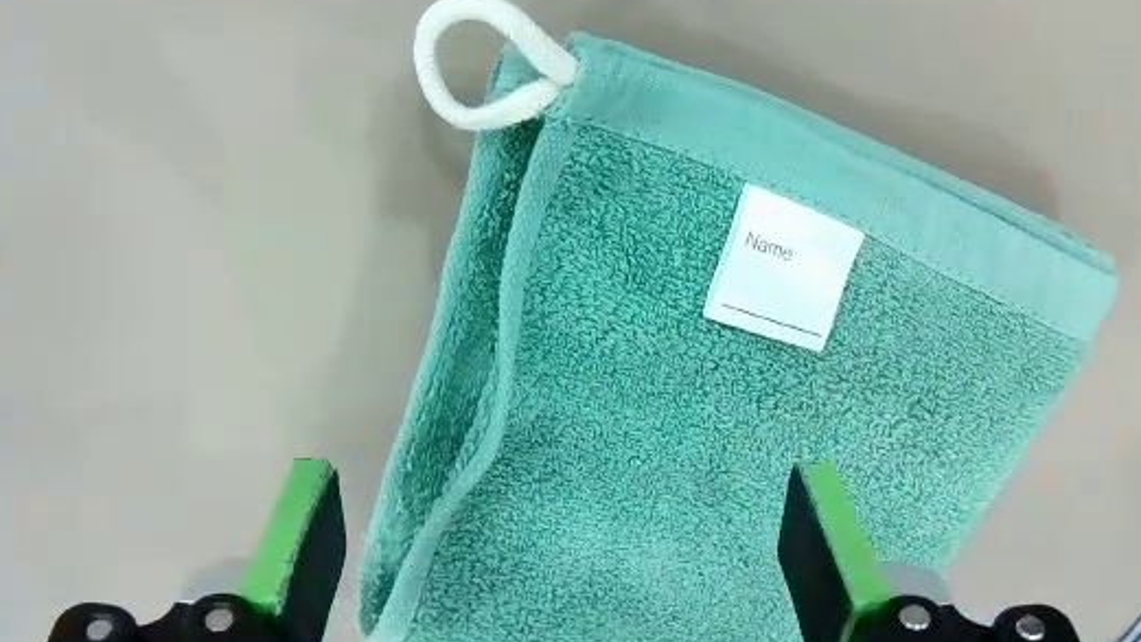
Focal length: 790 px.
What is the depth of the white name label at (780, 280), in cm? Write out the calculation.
True span ≈ 3.1 cm
Endpoints: (762, 335), (805, 206)
Span in the image = √((805 − 762)² + (335 − 206)²) = 136 px
Distance = focal length × true span / span in the image = 790 × 3.1 / 136 = 18.0 cm
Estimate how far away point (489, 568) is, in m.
0.191
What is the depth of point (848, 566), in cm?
9.9
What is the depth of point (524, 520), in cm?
19.0
